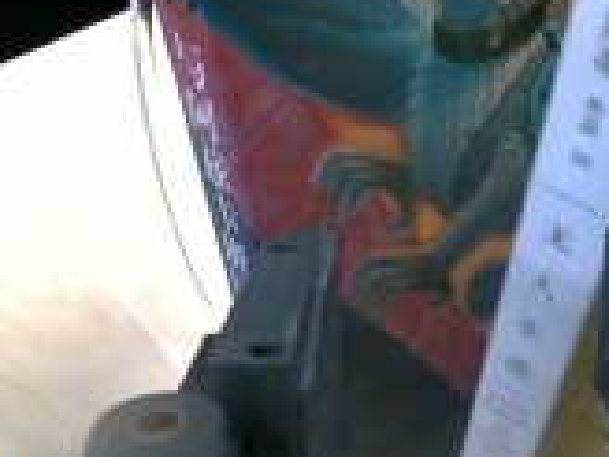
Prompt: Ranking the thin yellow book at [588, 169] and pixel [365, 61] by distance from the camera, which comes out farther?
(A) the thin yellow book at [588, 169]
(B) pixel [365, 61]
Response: B

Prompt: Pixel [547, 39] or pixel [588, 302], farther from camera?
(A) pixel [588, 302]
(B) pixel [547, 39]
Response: B

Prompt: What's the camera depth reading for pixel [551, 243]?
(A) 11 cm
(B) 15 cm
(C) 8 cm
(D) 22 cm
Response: A

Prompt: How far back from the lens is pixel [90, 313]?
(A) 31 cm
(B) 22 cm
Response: A

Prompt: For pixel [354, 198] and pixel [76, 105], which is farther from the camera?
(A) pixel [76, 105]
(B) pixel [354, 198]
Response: A

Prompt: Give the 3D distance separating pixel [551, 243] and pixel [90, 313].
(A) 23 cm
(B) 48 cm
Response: A

